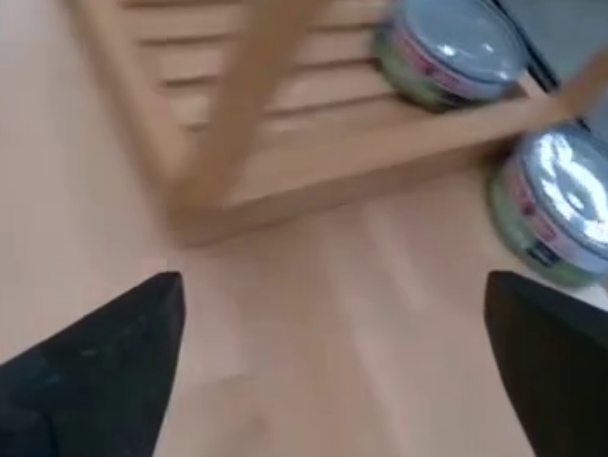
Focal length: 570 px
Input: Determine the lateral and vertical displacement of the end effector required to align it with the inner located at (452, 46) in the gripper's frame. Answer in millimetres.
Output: Right: 85 mm, then up: 32 mm
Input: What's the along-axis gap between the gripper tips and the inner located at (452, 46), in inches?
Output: 9.0 in
